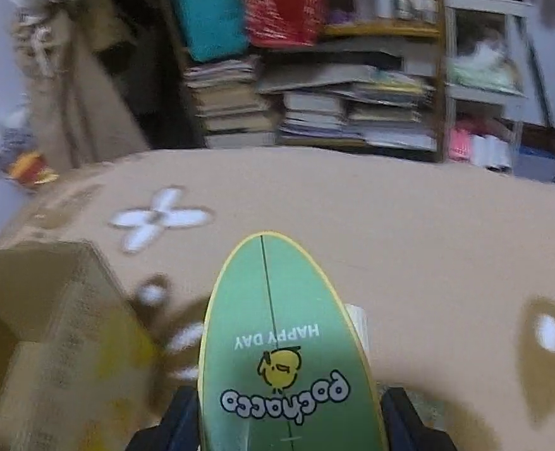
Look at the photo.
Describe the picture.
A green rounded board with a yellow chick and upside-down lettering is in front of a beige surface with flower shapes, with cluttered shelves behind.

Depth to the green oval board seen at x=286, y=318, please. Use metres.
About 0.117 m

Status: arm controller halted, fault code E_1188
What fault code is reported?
Fault code E_1188

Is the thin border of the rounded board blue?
Yellow

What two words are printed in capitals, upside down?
They read HAPPY DAY.

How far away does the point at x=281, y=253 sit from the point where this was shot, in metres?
About 0.129 m

